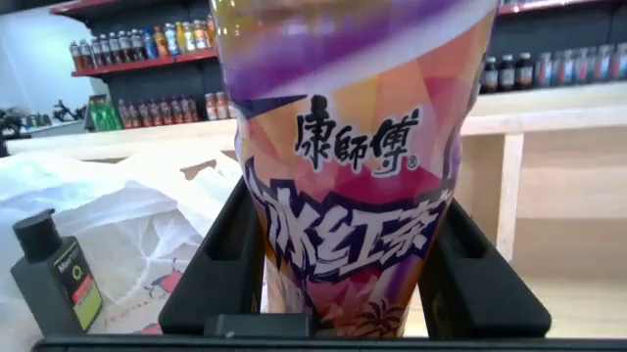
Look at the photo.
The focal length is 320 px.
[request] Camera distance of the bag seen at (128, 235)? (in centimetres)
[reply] 39 centimetres
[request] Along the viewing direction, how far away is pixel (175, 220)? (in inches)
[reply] 16 inches
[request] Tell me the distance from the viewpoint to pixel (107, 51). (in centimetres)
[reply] 189 centimetres
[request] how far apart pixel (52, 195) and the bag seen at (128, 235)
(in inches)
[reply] 5 inches
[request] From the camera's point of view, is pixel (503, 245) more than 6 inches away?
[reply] yep
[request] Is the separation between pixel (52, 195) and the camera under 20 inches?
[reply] yep
